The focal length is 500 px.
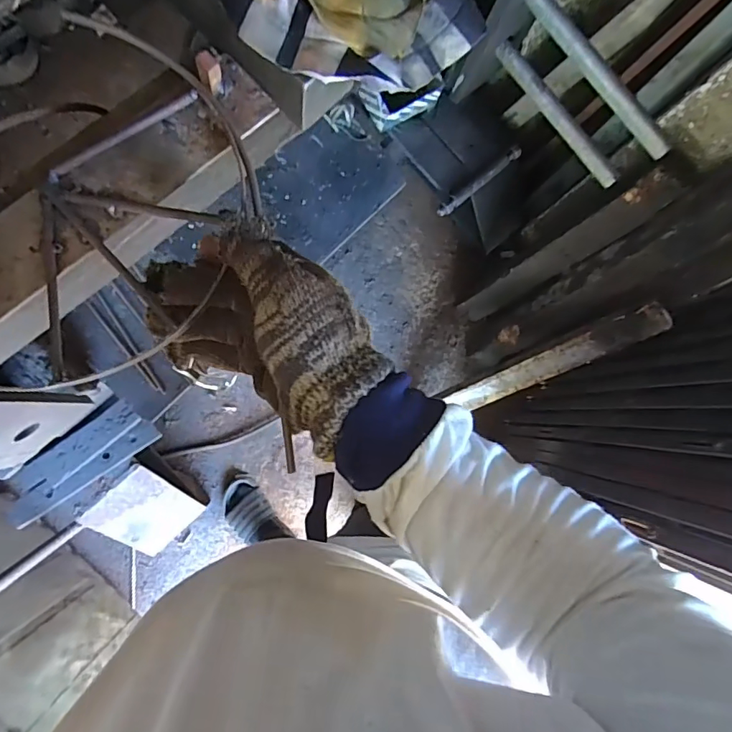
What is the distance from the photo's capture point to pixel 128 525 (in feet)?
3.47

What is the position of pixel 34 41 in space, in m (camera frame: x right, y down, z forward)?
(-0.843, -0.824, 1.279)

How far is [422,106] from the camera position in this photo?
927 millimetres

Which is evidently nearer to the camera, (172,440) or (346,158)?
(346,158)

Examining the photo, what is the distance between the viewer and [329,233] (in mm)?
919

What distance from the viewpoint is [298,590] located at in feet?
1.04

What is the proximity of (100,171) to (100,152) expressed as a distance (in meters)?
0.01

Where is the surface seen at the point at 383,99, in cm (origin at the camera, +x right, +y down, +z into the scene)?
(3.1, -47.6, 89.8)

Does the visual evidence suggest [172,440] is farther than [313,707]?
Yes

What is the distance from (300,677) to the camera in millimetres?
257

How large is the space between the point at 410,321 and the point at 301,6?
3.569ft

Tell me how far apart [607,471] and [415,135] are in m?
0.69

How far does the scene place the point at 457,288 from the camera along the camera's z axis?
54.02 inches

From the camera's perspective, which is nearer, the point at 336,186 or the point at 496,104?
the point at 336,186

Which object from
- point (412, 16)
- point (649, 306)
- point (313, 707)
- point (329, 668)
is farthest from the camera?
point (649, 306)

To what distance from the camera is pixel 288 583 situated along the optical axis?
0.32 metres

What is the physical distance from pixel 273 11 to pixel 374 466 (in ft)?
0.86

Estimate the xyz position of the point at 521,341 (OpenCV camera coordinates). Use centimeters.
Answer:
(36.3, -5.8, 117.5)

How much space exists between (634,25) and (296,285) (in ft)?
2.96

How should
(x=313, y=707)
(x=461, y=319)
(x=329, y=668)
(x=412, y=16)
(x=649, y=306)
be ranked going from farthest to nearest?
1. (x=461, y=319)
2. (x=649, y=306)
3. (x=412, y=16)
4. (x=329, y=668)
5. (x=313, y=707)

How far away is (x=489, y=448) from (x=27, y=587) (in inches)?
42.66

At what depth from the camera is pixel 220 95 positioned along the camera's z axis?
1.056 feet

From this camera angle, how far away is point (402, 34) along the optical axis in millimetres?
302
